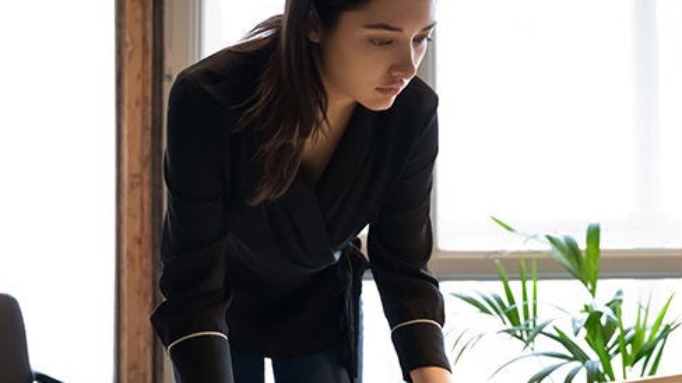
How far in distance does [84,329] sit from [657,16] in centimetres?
233

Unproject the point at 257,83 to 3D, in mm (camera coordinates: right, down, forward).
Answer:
(-120, -157, 1460)

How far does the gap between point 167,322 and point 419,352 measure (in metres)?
0.38

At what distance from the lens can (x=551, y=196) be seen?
3494mm

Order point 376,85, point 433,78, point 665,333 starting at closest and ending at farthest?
point 376,85 < point 665,333 < point 433,78

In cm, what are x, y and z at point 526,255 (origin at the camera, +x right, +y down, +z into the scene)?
(63, 22, 336)

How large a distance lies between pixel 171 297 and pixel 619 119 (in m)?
2.44

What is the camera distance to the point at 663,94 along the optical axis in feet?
11.4

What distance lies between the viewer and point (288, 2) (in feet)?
4.63

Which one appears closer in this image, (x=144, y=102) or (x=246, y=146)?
(x=246, y=146)

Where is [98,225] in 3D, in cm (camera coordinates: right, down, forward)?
(-86, 12, 360)

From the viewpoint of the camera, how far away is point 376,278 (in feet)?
5.40

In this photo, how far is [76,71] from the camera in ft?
11.9

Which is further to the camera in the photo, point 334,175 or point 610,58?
point 610,58

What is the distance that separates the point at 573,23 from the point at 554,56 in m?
0.14

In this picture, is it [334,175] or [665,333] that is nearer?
[334,175]

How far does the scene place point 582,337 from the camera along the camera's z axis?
336 cm

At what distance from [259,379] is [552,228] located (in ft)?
6.24

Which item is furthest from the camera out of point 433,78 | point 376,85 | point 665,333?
point 433,78

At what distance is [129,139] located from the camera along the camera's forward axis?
3.35 metres

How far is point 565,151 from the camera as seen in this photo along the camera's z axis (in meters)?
3.49

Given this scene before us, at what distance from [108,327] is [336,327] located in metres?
2.04

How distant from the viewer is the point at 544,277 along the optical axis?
3.39 m
